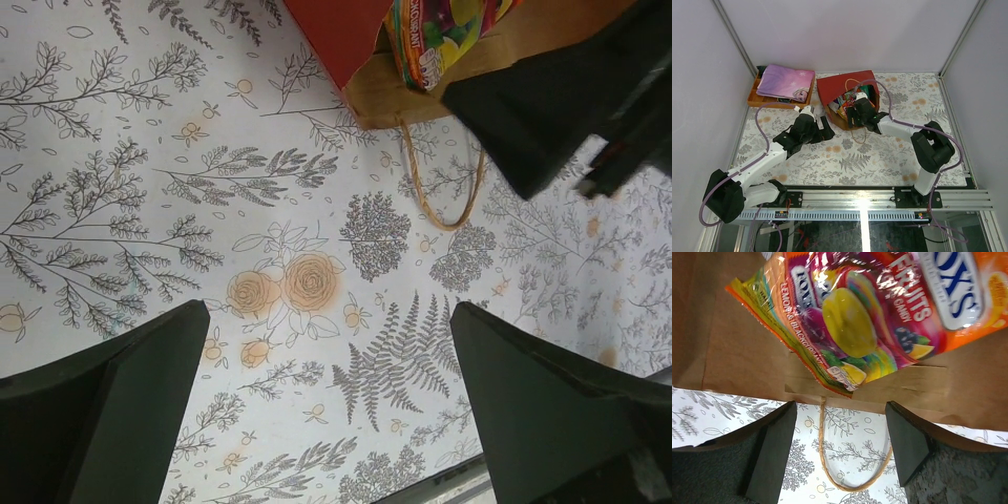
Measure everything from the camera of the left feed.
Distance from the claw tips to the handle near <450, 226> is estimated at 20.4 cm.
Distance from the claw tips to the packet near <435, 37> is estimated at 19.9 cm.
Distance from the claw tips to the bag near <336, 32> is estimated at 11.6 cm.
